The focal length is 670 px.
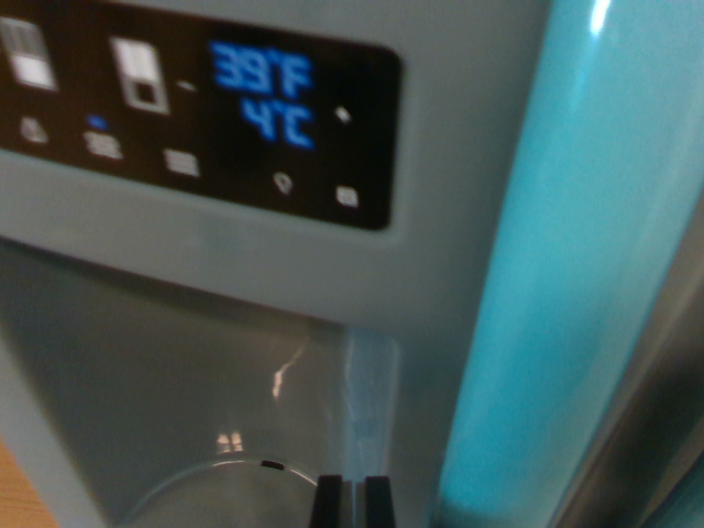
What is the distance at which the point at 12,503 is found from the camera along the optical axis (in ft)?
1.530

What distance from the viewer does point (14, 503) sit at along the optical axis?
1.530ft
